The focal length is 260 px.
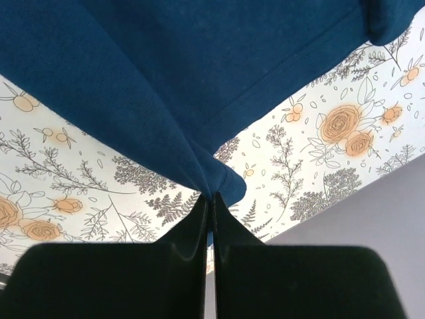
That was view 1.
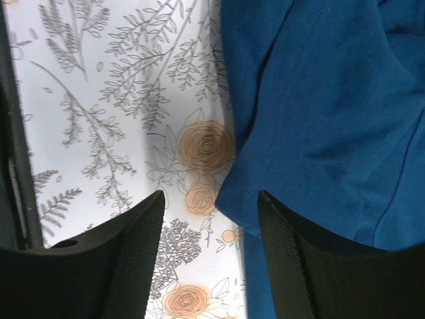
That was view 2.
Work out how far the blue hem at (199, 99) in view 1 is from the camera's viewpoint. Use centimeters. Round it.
Approx. 19 cm.
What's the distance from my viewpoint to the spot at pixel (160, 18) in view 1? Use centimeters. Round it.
Approx. 15 cm.
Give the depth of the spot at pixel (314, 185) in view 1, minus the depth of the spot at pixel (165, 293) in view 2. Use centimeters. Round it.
6 cm.
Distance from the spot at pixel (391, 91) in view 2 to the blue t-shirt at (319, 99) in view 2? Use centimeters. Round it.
Approx. 5 cm.
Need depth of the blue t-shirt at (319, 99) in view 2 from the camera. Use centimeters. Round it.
Approx. 17 cm.
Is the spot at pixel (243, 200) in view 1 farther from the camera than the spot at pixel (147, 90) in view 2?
Yes.
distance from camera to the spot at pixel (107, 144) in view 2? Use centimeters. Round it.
Approx. 17 cm.
